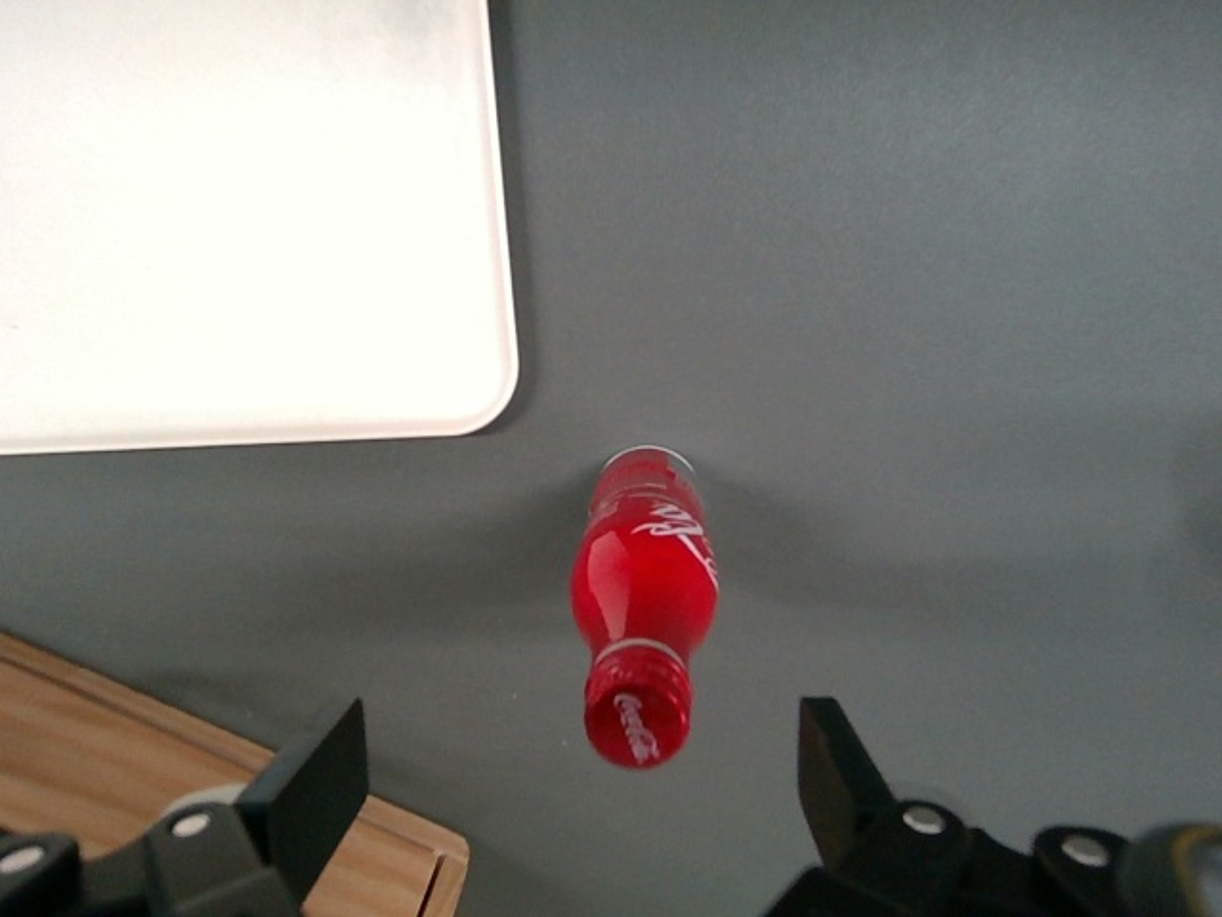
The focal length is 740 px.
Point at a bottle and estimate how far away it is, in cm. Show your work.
Pixel: (648, 583)
Edges: (569, 592), (713, 624)
Apparent size = sqrt((713 - 569)^2 + (624 - 592)^2) = 148 px
Real size: about 4.6 cm
Depth = focal length * real size / apparent size = 740 * 4.6 / 148 = 23.0 cm
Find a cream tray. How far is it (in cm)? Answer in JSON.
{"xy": [251, 213], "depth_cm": 32.6}
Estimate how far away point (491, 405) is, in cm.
34.5
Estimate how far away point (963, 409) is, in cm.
34.5
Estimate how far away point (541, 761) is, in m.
0.396
